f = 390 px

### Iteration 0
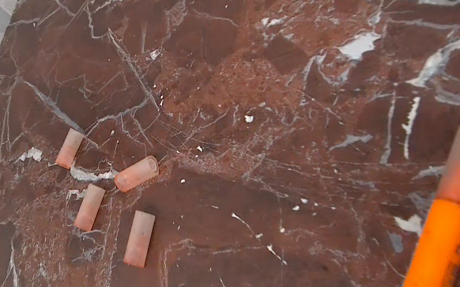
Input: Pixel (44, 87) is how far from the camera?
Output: 44.5 cm
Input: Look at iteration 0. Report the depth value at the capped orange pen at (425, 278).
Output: 20.5 cm

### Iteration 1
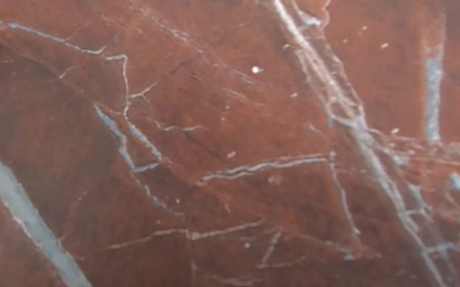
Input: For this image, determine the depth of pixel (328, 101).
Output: 12.2 cm
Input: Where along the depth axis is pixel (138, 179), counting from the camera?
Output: 10.9 cm

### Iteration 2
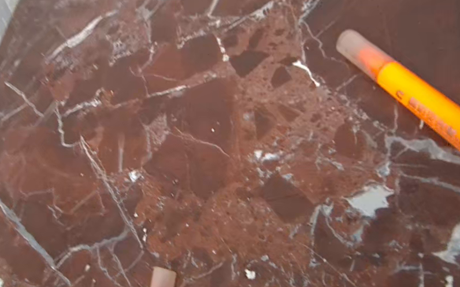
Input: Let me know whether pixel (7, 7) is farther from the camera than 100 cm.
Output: no
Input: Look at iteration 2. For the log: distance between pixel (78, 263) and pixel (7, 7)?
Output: 55.2 cm
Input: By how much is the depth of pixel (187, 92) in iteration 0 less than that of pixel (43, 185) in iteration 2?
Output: 5.5 cm
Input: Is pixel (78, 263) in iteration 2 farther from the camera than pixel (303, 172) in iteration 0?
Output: yes
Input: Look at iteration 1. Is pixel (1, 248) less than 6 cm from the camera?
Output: no
